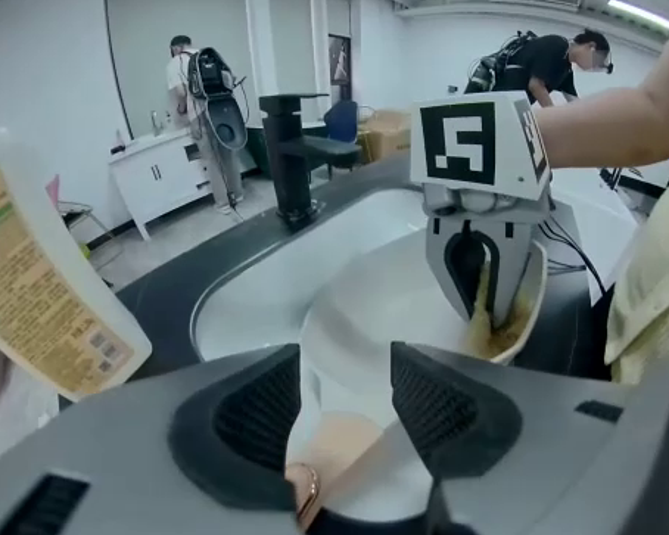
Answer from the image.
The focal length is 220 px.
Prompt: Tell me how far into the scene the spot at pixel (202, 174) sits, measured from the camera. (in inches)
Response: 73.4 in.

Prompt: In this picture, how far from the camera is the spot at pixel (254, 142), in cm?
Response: 218.0 cm.

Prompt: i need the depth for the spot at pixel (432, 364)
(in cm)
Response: 7.5 cm.

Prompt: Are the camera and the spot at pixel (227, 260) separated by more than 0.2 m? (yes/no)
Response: Yes.

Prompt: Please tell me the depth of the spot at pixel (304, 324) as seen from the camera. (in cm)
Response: 30.8 cm.

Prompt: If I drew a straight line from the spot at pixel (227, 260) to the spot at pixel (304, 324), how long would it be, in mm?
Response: 138 mm.

